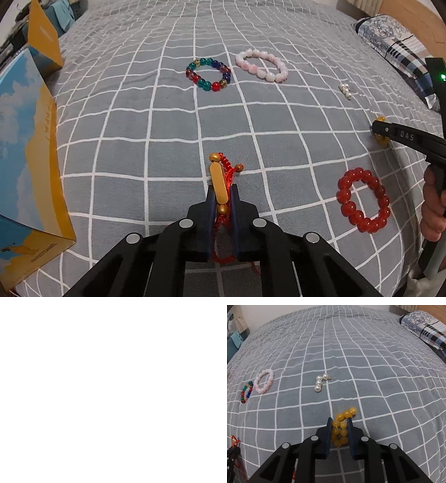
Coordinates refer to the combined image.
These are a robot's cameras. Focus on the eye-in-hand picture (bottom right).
Input: Which has more distance from the camera: point (344, 464) or point (281, 424)? Tell me briefly.
Output: It would be point (281, 424).
Input: Which has more distance from the camera: point (393, 382) or point (288, 324)? Tell me briefly.
Output: It would be point (288, 324).
Input: Which has more distance from the camera: point (284, 419) or point (286, 388)? Tell me briefly.
Output: It would be point (286, 388).
Input: Are the camera and point (420, 387) separated by more than 0.1 metres?
Output: yes
Input: How much distance lies between point (344, 464) and point (288, 324), point to point? Tell me briefly.
Output: About 0.856 metres apart.
